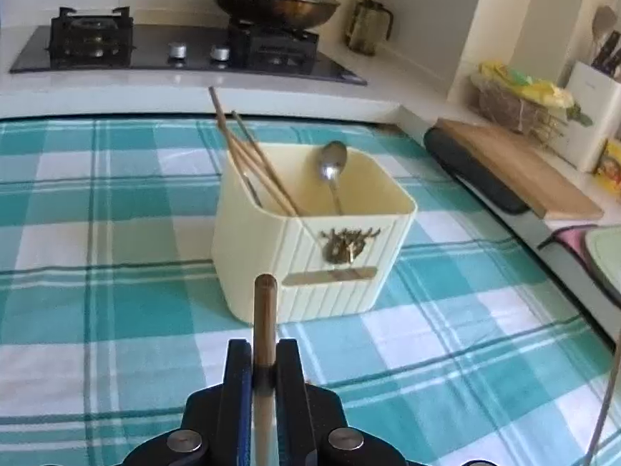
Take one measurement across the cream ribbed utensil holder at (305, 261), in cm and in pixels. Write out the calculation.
Physical size: about 17.7 cm
Edge pixels: (312, 318), (317, 146)
Apparent size = sqrt((317 - 312)^2 + (318 - 146)^2) = 172 px
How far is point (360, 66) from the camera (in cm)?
109.1
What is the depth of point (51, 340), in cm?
34.6
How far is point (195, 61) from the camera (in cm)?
84.3
